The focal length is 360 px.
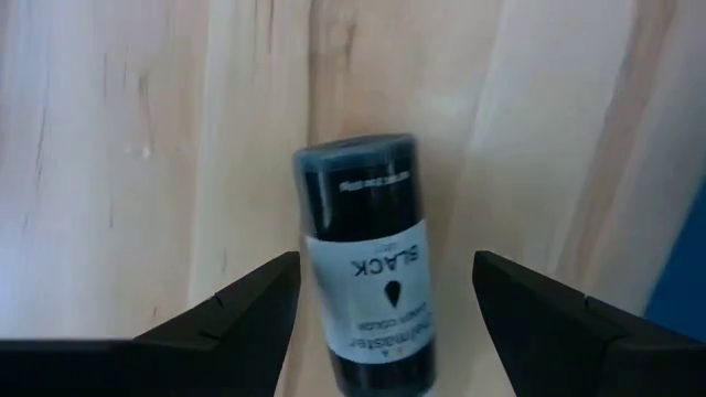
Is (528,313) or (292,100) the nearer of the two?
(528,313)

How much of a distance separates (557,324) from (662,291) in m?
0.104

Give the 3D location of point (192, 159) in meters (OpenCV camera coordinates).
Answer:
(-0.055, -0.014, 0.119)

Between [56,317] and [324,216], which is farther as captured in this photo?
[56,317]

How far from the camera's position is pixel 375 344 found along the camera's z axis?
0.327ft

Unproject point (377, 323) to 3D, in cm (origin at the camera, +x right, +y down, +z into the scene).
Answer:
(0.6, 3.4, 9.8)

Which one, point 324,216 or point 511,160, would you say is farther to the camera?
point 511,160

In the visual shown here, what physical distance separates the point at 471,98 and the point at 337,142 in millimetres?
48

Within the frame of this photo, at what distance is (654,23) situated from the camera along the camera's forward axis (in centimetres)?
11.5

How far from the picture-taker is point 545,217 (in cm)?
13.0

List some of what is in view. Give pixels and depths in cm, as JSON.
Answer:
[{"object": "small black-labelled food-colouring bottle", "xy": [371, 288], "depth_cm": 9.5}]

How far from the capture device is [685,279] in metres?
0.131

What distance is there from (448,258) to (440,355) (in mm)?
42

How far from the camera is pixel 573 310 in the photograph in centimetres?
6.8

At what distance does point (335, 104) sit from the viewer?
117 millimetres

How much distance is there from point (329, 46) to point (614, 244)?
0.415 feet

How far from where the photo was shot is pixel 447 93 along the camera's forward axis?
0.118 metres

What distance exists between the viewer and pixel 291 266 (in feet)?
0.308
